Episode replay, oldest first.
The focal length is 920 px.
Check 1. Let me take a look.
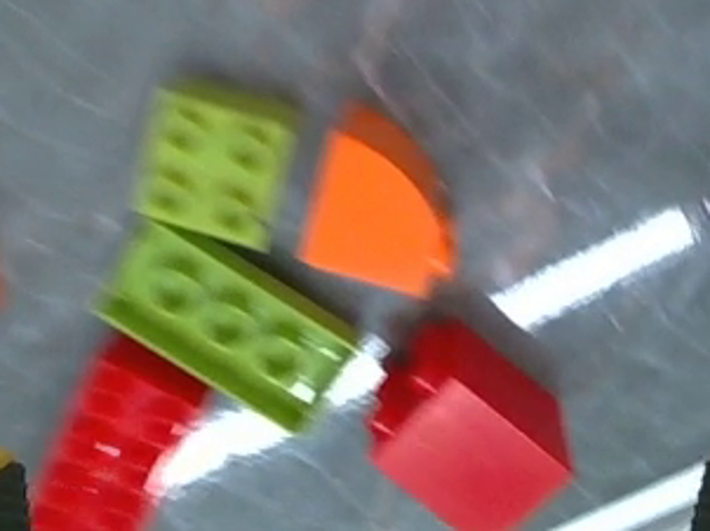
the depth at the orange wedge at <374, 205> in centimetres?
20.3 centimeters
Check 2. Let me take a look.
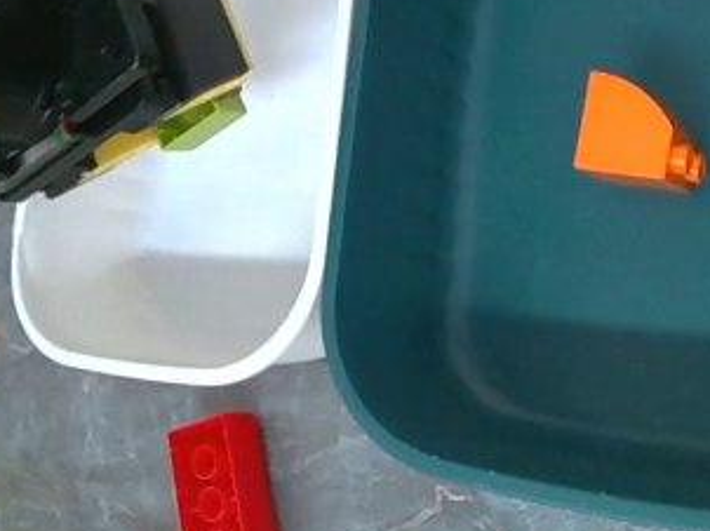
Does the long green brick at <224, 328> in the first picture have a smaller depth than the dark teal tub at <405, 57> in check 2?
yes
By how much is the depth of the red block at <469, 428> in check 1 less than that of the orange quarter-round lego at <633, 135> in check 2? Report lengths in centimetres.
6.8 centimeters
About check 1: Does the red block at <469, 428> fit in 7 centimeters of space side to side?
yes
